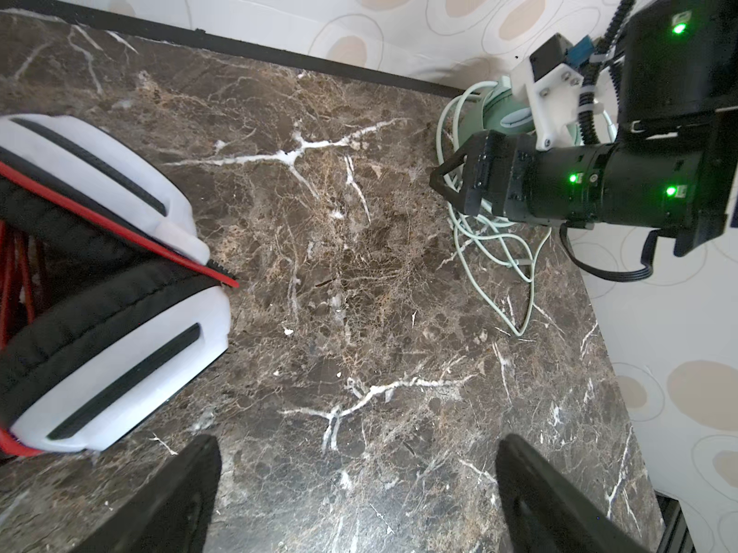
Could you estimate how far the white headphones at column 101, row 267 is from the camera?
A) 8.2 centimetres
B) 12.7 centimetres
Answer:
B
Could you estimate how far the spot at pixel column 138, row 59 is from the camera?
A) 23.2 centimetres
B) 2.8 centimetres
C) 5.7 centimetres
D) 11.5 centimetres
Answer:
A
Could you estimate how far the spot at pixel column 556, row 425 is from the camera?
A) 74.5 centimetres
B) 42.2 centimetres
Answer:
B
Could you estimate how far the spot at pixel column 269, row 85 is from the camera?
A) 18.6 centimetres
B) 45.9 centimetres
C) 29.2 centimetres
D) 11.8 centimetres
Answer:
C
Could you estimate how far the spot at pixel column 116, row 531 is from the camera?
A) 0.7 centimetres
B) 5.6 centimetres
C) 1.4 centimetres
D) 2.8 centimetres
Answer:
B
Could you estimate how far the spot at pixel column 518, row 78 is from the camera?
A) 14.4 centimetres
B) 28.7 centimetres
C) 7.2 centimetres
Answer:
B
